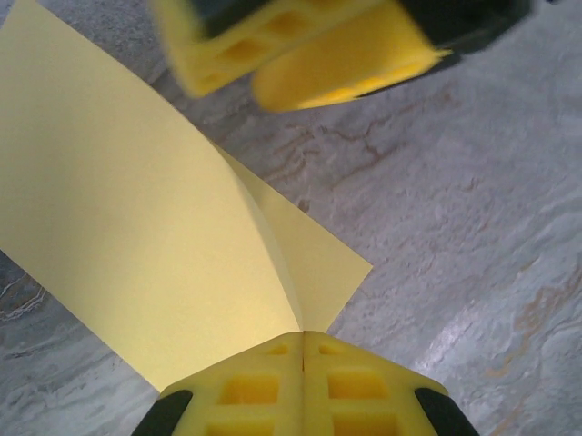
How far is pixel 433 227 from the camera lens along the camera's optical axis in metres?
0.175

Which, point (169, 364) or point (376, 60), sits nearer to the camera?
point (376, 60)

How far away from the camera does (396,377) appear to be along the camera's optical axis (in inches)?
2.63

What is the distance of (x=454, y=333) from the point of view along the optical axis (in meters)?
0.166

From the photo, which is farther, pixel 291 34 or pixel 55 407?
pixel 55 407

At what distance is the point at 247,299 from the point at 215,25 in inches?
4.71

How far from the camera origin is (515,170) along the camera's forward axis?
0.183 meters

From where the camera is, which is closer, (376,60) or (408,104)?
(376,60)

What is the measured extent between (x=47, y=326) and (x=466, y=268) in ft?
0.637

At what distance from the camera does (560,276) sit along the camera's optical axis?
0.571 feet

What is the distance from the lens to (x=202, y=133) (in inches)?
6.95

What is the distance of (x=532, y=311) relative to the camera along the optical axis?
0.558 ft

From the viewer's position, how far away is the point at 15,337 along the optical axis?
0.505 feet

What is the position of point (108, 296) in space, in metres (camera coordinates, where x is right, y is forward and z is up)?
(-0.083, 0.157, -0.035)

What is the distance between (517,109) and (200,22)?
0.186m

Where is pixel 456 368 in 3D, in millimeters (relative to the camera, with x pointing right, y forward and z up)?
(74, 163, -69)

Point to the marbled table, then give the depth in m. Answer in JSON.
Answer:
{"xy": [473, 226], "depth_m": 0.176}
